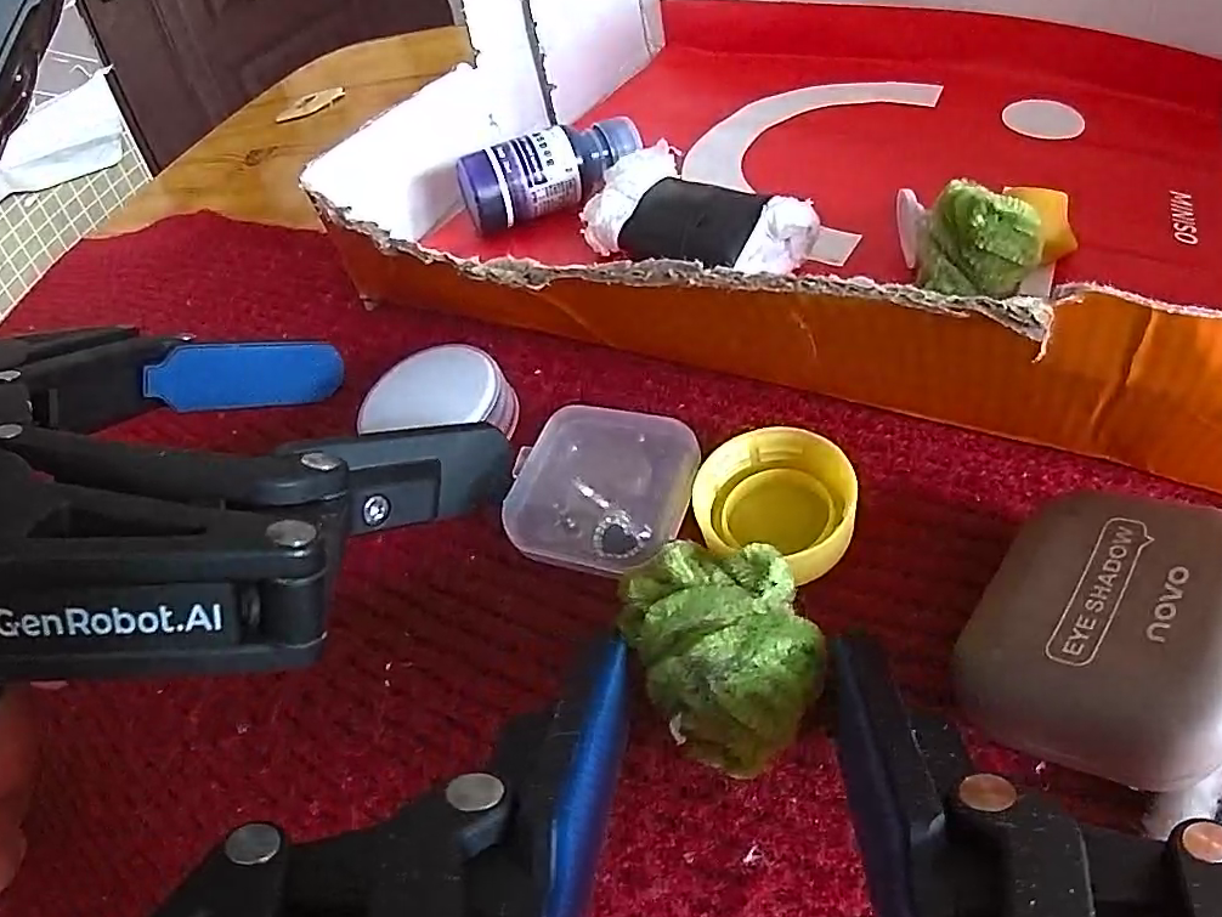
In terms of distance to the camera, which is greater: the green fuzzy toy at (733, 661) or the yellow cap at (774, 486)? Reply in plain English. Between the green fuzzy toy at (733, 661) and the yellow cap at (774, 486), the object deeper in the scene is the yellow cap.
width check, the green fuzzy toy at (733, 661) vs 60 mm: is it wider No.
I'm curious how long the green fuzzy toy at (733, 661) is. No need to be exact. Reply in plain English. The longest side of the green fuzzy toy at (733, 661) is approximately 37 mm.
